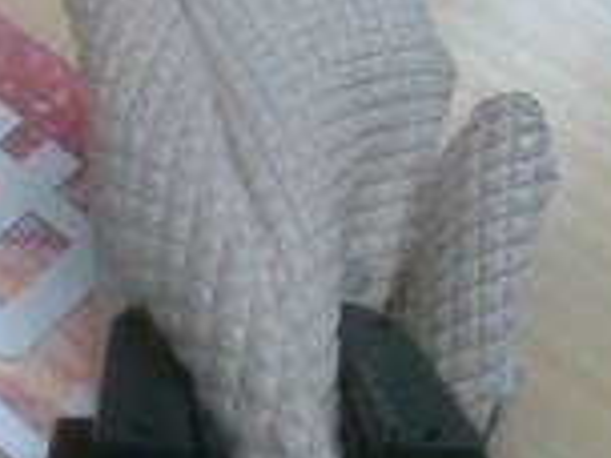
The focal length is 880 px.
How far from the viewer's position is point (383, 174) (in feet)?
0.35

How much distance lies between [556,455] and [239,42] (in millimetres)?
77

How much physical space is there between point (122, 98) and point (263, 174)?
1.7 centimetres

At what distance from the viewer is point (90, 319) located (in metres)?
0.12

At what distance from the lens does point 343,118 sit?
0.336 feet

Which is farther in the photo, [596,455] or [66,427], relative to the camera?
[596,455]

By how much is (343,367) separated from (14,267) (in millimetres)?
55

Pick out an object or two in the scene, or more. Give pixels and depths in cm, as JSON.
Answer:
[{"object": "bunched beige cloth", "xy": [283, 90], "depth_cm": 9.9}]

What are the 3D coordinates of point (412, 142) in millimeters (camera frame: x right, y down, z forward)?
(12, -10, 112)

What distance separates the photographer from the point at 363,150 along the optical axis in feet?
0.34

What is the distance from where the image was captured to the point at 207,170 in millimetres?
87

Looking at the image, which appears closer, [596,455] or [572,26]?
[596,455]

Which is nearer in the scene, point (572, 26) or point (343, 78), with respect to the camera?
point (343, 78)

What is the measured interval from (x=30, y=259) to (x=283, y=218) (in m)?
0.05

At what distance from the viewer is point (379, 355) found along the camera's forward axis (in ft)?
0.28

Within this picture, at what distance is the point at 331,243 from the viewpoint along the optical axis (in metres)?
0.09

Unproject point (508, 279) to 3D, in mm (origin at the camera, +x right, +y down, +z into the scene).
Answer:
(22, 6, 100)

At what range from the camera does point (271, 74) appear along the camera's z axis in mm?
100
